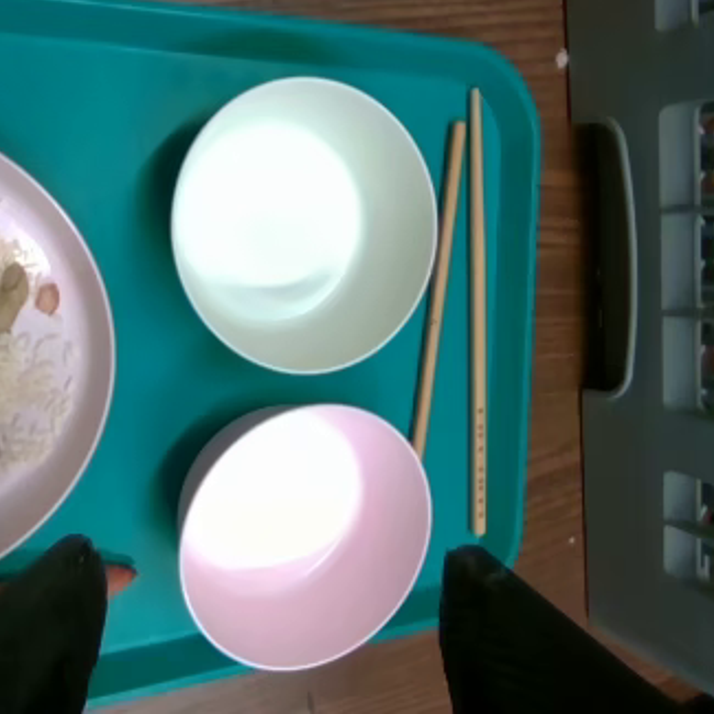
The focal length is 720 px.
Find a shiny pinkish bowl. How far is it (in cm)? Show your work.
Pixel: (304, 501)
Opposite edges: (306, 407), (306, 666)
Apparent size = 666 − 407 = 259 px
Actual size ≈ 11.5 cm
Depth = focal length × actual size / apparent size = 720 × 11.5 / 259 = 32.0 cm
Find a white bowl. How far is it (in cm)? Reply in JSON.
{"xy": [304, 222], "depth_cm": 33.6}
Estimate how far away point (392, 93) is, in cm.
35.4
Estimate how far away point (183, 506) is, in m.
0.303
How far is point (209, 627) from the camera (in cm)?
29.9
